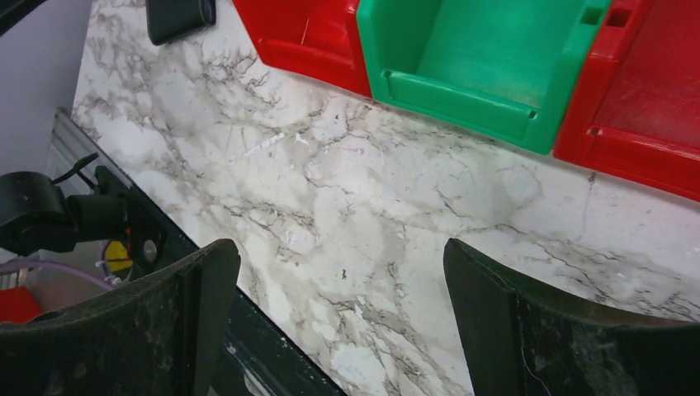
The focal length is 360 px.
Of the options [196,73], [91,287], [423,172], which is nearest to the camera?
[423,172]

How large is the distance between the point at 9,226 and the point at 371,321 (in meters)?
0.39

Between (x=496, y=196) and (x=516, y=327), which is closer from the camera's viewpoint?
(x=516, y=327)

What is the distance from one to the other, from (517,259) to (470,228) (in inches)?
1.43

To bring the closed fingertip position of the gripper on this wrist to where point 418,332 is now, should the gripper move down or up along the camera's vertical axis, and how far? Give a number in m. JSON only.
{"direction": "down", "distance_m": 0.083}

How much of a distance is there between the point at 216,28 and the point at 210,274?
361mm

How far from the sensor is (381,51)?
0.22 meters

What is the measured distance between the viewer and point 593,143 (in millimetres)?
175

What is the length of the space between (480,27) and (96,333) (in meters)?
0.26

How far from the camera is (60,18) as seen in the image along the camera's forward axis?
55.9 cm

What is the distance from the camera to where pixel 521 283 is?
0.09 meters

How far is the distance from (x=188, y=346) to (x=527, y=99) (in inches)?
8.97

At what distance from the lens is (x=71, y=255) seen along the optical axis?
2.008 feet

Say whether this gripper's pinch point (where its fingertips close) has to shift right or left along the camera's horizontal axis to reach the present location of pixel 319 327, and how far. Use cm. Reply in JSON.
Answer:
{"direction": "left", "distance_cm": 2.4}

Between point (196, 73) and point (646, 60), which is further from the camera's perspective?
point (196, 73)

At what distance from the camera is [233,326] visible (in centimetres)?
39.4

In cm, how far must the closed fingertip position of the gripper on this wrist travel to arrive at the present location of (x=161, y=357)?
7.6

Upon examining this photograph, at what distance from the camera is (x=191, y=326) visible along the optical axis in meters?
0.11

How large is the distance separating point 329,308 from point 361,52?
214 mm

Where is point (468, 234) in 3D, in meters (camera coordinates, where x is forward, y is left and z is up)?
(0.252, -0.082, -0.024)

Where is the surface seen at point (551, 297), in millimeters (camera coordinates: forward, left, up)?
(83, -46, -23)

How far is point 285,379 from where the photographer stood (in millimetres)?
353

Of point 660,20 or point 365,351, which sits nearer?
point 660,20

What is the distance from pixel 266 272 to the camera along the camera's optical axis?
361 mm

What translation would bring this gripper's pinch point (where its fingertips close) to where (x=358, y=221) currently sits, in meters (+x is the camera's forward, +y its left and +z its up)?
(0.152, -0.010, 0.001)

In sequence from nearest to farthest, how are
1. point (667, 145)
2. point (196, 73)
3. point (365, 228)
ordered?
point (667, 145) < point (365, 228) < point (196, 73)

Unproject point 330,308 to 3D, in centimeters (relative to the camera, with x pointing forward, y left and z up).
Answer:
(32.0, 1.9, -9.7)
